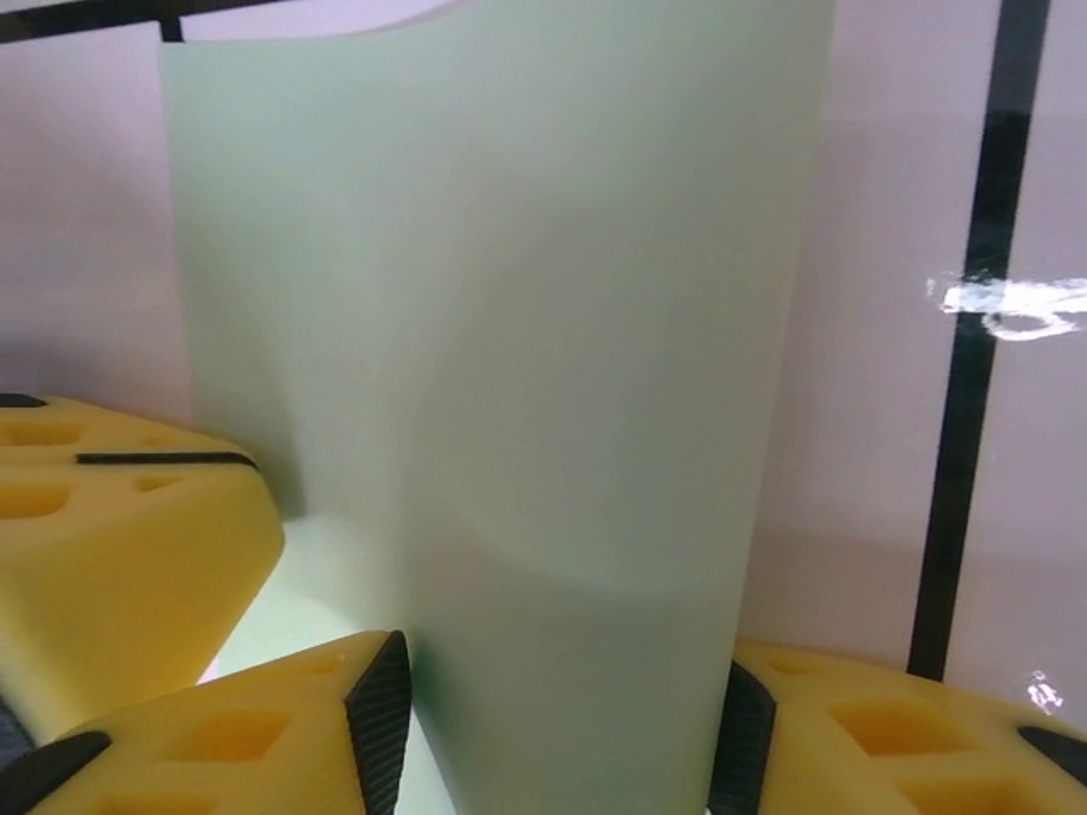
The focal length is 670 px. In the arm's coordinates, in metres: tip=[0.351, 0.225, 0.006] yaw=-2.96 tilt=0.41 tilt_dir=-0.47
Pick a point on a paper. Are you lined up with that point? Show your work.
Paper: at (488, 233)
Going straight down, the gripper lands at: (557, 662)
Offset right in the picture ≈ -0.004 m
Offset up in the picture ≈ 0.057 m
Picture right, in the arm's axes = (cos(yaw), sin(yaw)) = (cos(-2.96), sin(-2.96)) = (-0.984, -0.181)
Picture up, in the arm's axes = (-sin(yaw), cos(yaw)) = (0.181, -0.984)
Move = offset right × picture right + offset up × picture up = -0.004 × (-0.984, -0.181) + 0.057 × (0.181, -0.984) = (0.014, -0.055) m
New position = tip + move = (0.351, 0.225) + (0.014, -0.055) = (0.365, 0.170) m
Length of the move = √(0.014² + (-0.055)²) = 0.057 m
Lined up (within 0.02 m)? 0.057 ≥ 0.02, so no
